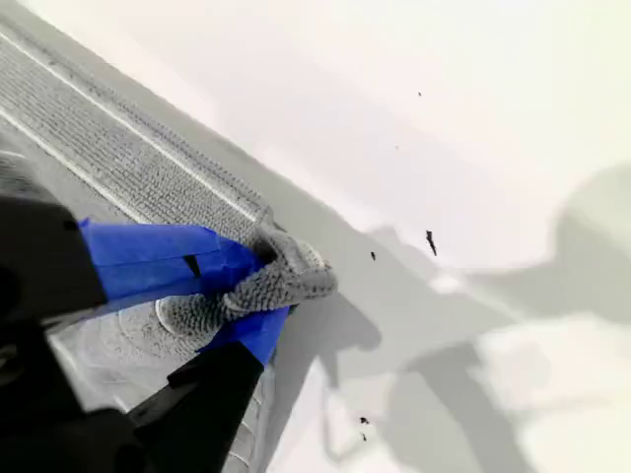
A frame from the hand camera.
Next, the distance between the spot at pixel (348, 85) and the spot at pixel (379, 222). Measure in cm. 4.9 cm
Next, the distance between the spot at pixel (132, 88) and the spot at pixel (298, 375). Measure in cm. 14.4 cm
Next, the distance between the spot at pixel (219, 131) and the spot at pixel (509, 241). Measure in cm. 11.3 cm
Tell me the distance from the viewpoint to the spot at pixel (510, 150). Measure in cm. 13.6 cm
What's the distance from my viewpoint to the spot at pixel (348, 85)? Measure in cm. 14.7 cm
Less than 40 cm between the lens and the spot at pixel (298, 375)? yes
